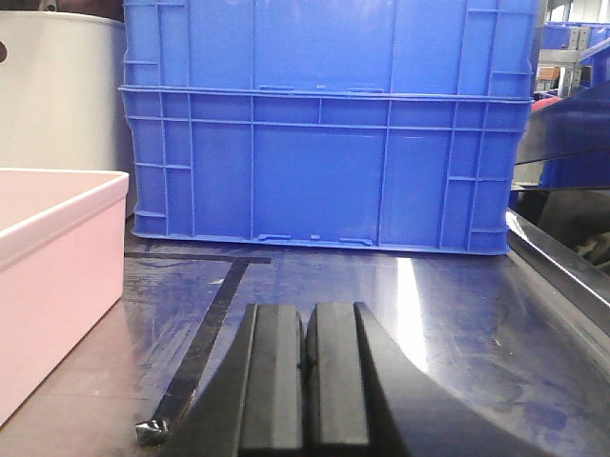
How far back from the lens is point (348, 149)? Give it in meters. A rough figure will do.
0.50
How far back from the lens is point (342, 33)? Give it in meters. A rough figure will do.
0.48
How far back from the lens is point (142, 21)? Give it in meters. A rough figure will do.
0.48
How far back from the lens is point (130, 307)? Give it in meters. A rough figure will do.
0.39
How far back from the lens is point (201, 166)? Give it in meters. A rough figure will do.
0.51
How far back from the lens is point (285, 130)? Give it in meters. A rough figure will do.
0.50
